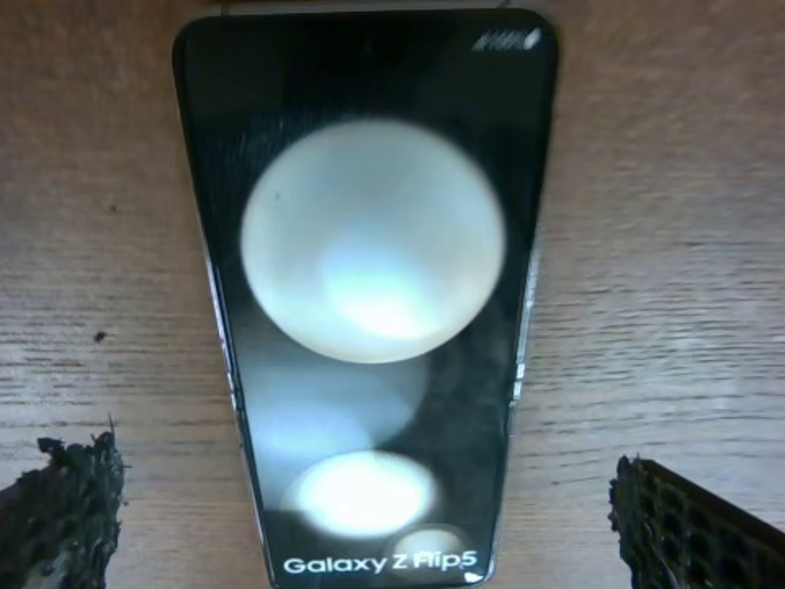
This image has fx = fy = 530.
Question: What advance is still needed to bring the fingertips level with the phone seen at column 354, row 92? Roughly is fine.
Answer: 4 cm.

Question: in gripper-cam coordinates, is the phone an up move or a down move?
Answer: Up.

